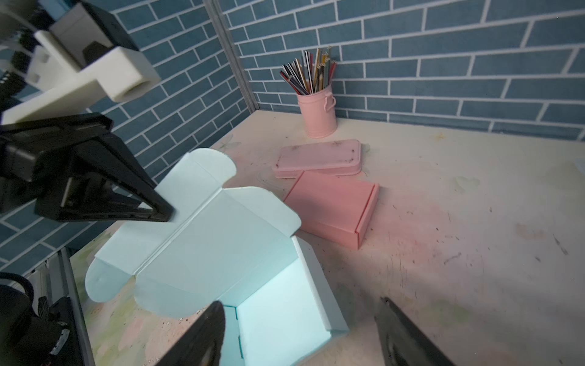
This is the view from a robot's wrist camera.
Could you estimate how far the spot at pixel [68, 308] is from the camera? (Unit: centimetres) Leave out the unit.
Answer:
40.0
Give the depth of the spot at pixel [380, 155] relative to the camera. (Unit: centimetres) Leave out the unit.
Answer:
46.6
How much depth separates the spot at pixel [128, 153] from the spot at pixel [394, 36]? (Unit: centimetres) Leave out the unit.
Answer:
26.3
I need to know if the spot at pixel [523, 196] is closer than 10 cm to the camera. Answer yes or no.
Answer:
no
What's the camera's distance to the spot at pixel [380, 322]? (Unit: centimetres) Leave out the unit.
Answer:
8.8
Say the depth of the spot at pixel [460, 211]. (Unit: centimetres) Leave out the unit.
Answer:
32.9
